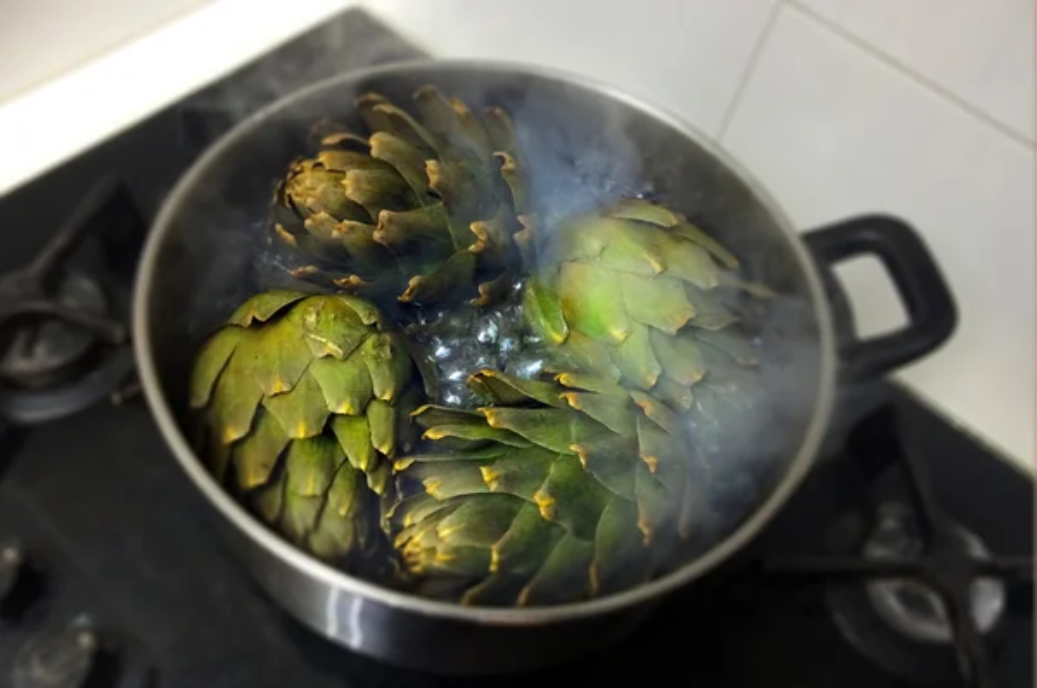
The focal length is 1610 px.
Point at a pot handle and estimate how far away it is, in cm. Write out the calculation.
Location: (906, 280)
Edge pixels: (856, 218), (911, 360)
Size in pixels = √((911 − 856)² + (360 − 218)²) = 152 px
Physical size ≈ 6.6 cm
Depth = focal length × physical size ÷ size in pixels = 1610 × 6.6 ÷ 152 = 69.9 cm
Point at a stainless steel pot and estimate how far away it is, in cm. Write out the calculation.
Location: (569, 173)
Edge pixels: (140, 374), (935, 277)
Size in pixels = √((935 − 140)² + (374 − 277)²) = 801 px
Physical size ≈ 30.0 cm
Depth = focal length × physical size ÷ size in pixels = 1610 × 30.0 ÷ 801 = 60.3 cm
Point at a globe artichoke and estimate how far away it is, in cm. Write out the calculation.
Location: (547, 491)
Edge pixels: (391, 522), (702, 464)
Size in pixels = √((702 − 391)² + (522 − 464)²) = 316 px
Physical size ≈ 10.3 cm
Depth = focal length × physical size ÷ size in pixels = 1610 × 10.3 ÷ 316 = 52.5 cm
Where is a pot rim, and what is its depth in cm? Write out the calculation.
Location: (434, 604)
Edge pixels: (133, 318), (823, 422)
Size in pixels = √((823 − 133)² + (422 − 318)²) = 698 px
Physical size ≈ 24.0 cm
Depth = focal length × physical size ÷ size in pixels = 1610 × 24.0 ÷ 698 = 55.4 cm
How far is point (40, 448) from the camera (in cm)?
68.8
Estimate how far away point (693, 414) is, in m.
0.53
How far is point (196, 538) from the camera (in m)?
0.68
